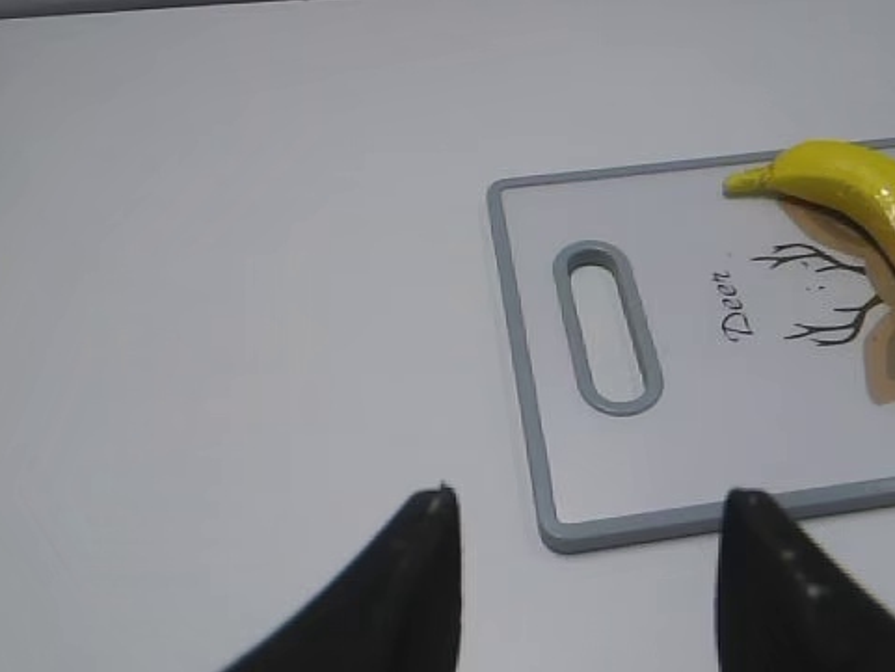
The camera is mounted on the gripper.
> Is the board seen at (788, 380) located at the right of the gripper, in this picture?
yes
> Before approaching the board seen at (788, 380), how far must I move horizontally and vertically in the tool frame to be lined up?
right by 9.6 centimeters; down by 10.2 centimeters
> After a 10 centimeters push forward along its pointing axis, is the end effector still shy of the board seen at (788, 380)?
yes
